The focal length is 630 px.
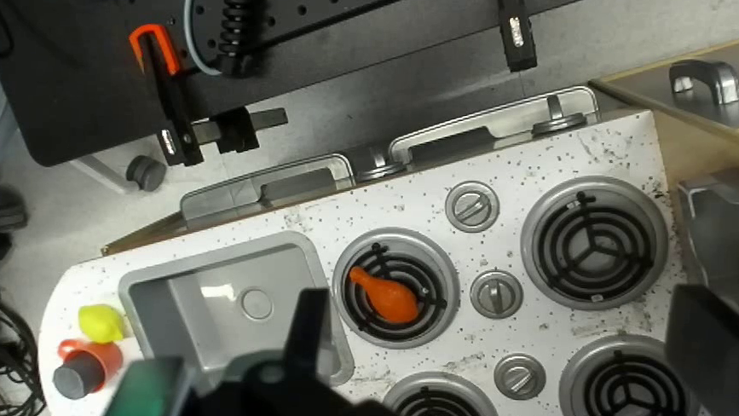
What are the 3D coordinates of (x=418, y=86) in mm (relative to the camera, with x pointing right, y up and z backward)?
(90, 222, -1155)

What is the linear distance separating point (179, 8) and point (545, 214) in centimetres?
37.0

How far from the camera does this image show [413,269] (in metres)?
0.639

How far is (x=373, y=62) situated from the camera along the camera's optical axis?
47.1cm

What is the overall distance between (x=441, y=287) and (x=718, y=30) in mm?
768

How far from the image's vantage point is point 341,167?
777 millimetres

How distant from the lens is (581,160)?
1.925 ft

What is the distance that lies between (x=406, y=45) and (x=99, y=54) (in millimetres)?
248

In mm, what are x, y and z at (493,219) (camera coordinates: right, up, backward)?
(124, -12, -620)

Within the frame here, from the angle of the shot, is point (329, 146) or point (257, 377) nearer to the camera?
point (257, 377)

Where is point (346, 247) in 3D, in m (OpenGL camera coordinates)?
(-0.024, -0.042, -0.661)

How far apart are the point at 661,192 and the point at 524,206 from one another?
0.417 ft

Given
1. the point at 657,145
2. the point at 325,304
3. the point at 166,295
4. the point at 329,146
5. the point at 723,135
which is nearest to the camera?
the point at 325,304

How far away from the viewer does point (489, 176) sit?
2.002ft

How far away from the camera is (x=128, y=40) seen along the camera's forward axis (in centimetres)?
50.7

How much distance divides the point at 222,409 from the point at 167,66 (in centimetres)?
42.8

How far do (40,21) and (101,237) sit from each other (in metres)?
0.944

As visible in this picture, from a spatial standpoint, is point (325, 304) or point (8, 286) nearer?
point (325, 304)

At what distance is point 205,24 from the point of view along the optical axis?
48.1 centimetres

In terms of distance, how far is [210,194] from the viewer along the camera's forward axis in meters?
0.822

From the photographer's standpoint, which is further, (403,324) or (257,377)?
(403,324)

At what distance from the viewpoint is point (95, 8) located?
508 millimetres

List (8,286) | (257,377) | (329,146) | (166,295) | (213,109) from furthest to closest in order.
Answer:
(8,286) → (329,146) → (166,295) → (213,109) → (257,377)
